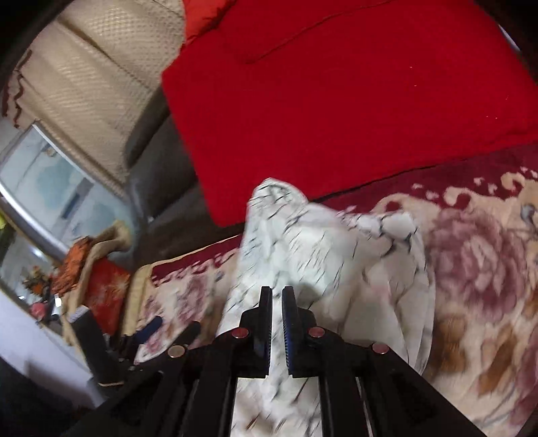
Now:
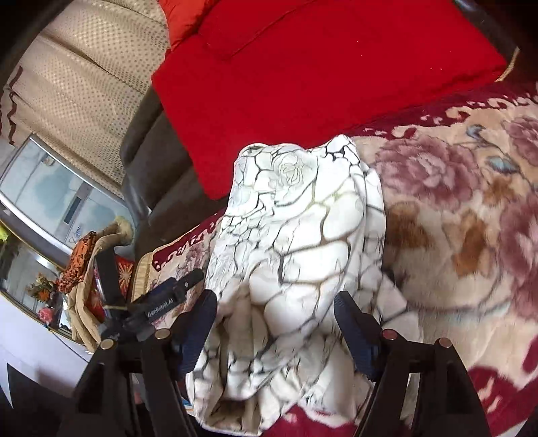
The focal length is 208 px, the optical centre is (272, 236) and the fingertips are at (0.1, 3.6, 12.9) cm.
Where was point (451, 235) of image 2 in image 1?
[485, 353]
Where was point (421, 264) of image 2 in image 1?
[452, 389]
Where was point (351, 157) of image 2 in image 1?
[418, 254]
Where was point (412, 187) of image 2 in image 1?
[464, 291]
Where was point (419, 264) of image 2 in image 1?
[451, 389]
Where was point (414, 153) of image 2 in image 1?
[468, 235]
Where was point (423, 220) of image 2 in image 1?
[467, 339]
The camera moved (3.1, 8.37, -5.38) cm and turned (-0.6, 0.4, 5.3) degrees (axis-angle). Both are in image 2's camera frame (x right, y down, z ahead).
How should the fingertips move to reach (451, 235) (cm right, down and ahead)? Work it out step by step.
In image 1: (485, 353)
Lens distortion: too large to triangulate
Estimated depth ~ 13.4 cm
Right of the camera ~ 16.0 cm
Down from the camera ~ 0.0 cm
From the fingertips = (right, down, depth) - fingertips = (16.0, 0.0, 13.4) - (0.1, 3.6, 12.9) = (15.9, -3.6, 0.5) cm
If I closed now, would that point be between the fingertips? no
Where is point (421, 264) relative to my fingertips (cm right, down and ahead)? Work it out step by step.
In image 1: (452, 389)
Lens distortion: too large to triangulate
Estimated depth ~ 13.6 cm
Right of the camera ~ 12.0 cm
Down from the camera ~ 2.3 cm
From the fingertips = (right, down, depth) - fingertips = (12.0, 2.3, 13.6) - (0.1, 3.6, 12.9) = (11.9, -1.3, 0.7) cm
If I closed now, would that point be between the fingertips? no
